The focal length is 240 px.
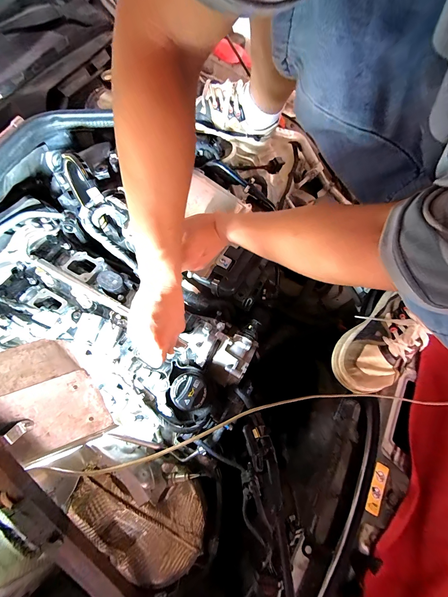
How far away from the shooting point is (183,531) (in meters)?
0.36

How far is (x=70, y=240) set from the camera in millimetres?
511

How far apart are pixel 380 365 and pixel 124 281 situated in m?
0.48

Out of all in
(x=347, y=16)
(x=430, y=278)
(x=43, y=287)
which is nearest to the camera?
(x=430, y=278)

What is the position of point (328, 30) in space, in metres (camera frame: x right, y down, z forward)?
(0.080, -0.207, 0.202)

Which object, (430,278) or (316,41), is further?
(316,41)

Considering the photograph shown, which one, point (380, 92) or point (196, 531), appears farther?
point (196, 531)

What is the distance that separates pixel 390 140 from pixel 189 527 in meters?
0.60

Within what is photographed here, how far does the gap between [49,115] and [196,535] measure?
2.645 feet

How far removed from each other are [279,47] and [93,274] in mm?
436

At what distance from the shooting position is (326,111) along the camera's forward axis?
10.11 inches

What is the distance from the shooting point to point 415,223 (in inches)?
6.91

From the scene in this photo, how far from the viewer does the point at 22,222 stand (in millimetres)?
471

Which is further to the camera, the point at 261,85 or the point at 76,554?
the point at 261,85

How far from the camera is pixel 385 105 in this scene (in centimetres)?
25.4

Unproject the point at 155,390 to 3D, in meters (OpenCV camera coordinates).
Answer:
(-0.121, 0.164, 0.394)

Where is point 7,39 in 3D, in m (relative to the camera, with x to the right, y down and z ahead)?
(-0.485, -0.570, 0.534)

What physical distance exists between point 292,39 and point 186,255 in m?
0.24

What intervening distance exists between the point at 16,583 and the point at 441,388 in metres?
0.83

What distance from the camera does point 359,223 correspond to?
21.9cm

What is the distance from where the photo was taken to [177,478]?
0.37m

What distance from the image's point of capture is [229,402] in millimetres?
401

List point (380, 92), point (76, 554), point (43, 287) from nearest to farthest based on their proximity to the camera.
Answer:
1. point (380, 92)
2. point (76, 554)
3. point (43, 287)
